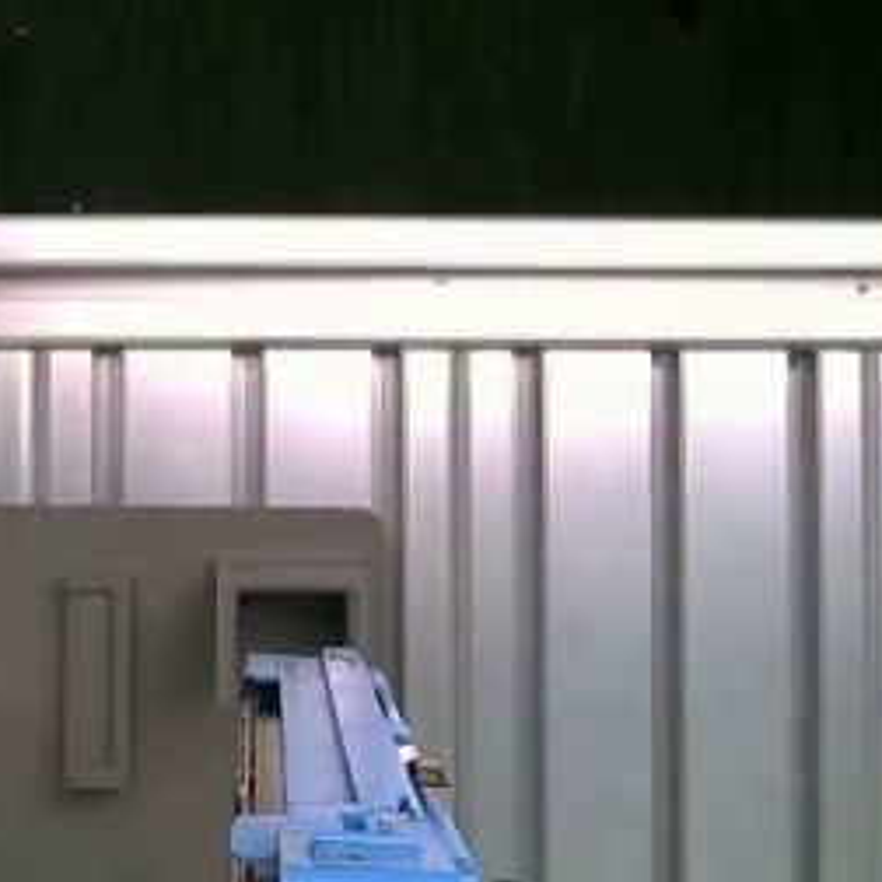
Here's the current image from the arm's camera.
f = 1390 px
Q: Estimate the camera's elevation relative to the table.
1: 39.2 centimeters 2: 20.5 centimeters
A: 1: 39.2 centimeters
